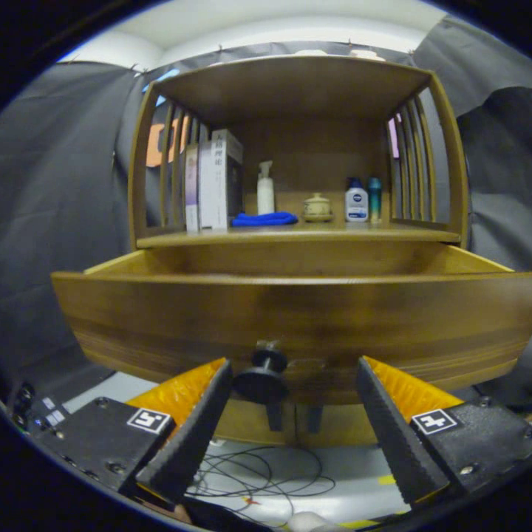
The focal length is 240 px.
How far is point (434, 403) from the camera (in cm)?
7.8
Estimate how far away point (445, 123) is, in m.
0.268
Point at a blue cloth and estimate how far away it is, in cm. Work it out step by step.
Location: (278, 219)
Edges: (234, 220), (297, 218)
Size in the image = √((297 - 234)² + (220 - 218)²) = 63 px
True size ≈ 14.4 cm
Distance = focal length · true size / size in the image = 240 · 14.4 / 63 = 54.9 cm
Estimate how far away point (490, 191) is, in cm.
65.8
